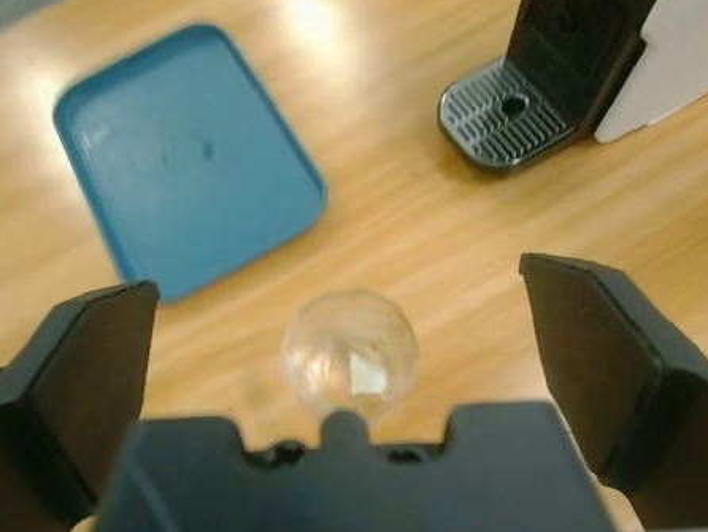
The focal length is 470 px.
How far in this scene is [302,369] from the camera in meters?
0.32

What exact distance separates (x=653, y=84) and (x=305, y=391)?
30.4cm

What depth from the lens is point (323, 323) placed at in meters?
0.33

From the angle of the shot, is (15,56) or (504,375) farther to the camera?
(15,56)

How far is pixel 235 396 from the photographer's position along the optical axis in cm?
31.9

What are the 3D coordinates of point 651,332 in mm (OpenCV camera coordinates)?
(49, 11, 79)

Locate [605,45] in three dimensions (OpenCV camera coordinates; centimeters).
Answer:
(14.8, -12.9, 29.6)

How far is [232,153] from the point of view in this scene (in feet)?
1.30

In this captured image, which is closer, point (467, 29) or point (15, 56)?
point (467, 29)

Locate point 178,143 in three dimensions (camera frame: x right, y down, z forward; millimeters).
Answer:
(-147, -102, 404)

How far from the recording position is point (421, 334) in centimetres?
32.7

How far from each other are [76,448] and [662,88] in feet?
1.28

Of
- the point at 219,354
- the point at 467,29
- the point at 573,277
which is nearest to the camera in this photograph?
the point at 573,277

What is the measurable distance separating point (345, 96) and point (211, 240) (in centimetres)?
16.6

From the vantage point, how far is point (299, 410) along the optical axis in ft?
1.02

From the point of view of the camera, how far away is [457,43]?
424mm

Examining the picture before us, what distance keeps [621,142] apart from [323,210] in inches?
9.15

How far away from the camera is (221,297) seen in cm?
34.8

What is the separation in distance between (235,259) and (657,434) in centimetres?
31.6

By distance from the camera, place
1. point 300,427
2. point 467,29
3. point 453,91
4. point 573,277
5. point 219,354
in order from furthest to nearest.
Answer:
point 467,29, point 453,91, point 219,354, point 300,427, point 573,277

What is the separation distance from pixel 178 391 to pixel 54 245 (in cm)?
16.6

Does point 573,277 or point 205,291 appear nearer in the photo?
point 573,277

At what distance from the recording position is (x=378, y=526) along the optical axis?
44 millimetres
